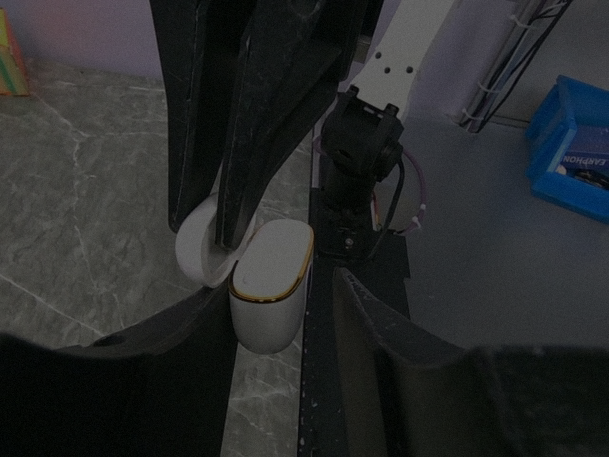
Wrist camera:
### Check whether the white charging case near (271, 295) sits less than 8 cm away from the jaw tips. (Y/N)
Y

